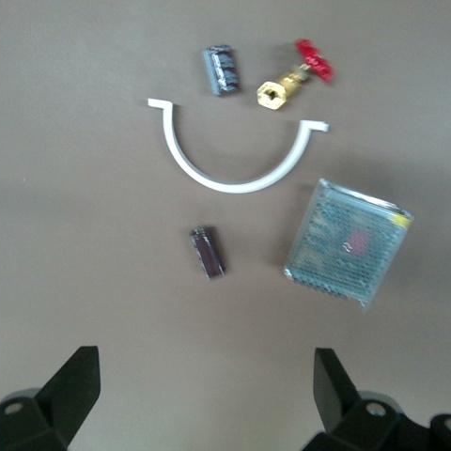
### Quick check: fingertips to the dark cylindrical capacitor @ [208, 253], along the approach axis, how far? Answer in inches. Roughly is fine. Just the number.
12

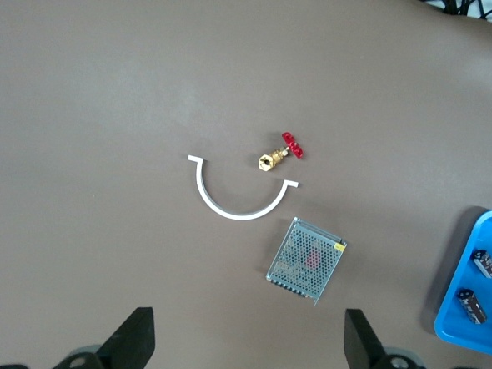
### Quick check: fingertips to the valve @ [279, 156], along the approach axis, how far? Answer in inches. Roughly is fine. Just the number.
16

